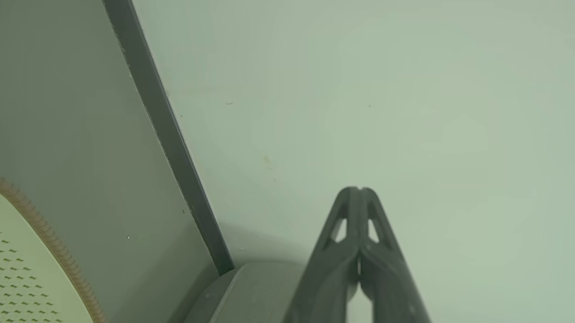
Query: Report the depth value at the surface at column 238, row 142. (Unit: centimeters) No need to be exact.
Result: 71
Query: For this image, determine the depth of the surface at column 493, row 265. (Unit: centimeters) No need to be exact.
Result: 67
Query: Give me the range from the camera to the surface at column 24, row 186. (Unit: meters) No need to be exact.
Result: 0.51
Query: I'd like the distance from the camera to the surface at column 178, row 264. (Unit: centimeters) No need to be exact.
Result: 79
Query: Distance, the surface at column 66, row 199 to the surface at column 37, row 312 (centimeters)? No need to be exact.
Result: 18
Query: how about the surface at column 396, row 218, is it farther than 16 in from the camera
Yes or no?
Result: Yes.
